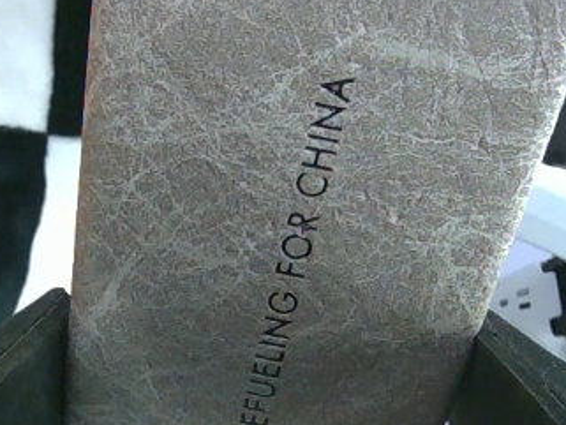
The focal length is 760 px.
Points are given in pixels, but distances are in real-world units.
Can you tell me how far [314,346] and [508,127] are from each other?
0.156 feet

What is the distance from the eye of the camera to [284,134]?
0.11 metres

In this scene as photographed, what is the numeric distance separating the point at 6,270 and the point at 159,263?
0.785 ft

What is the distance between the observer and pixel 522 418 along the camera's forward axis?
10.5 cm

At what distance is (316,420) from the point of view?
0.443 ft

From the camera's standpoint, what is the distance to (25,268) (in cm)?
34.6

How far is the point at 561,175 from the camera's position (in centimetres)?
39.7

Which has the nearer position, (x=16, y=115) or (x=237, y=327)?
(x=237, y=327)

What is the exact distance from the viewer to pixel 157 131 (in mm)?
113

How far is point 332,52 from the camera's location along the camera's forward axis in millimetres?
106

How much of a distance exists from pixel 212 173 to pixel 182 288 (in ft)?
0.07

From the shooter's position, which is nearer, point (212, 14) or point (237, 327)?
point (212, 14)

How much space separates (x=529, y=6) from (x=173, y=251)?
6.4 centimetres

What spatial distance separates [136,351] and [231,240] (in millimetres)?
27

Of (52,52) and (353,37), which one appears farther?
(52,52)

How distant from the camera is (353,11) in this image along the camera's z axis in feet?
0.34

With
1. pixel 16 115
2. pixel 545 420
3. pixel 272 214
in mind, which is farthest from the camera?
pixel 16 115

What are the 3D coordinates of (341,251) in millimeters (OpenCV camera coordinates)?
(9, 6, 121)

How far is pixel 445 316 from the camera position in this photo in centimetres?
12.4

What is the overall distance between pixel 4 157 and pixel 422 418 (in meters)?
0.26

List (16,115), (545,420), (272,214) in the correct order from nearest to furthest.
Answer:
(545,420) < (272,214) < (16,115)

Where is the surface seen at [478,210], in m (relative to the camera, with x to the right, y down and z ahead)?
(0.030, 0.000, 0.116)

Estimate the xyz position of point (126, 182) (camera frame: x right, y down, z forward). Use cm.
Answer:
(-2.4, -0.5, 11.7)
